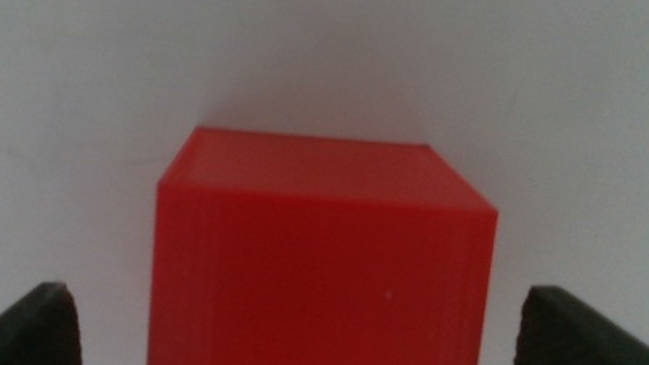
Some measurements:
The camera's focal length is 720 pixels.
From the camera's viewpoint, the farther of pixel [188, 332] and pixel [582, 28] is pixel [582, 28].
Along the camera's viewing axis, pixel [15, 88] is 15.7 centimetres out.
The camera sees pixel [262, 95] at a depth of 16.1 centimetres.
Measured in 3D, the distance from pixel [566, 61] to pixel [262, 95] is 6.7 centimetres.
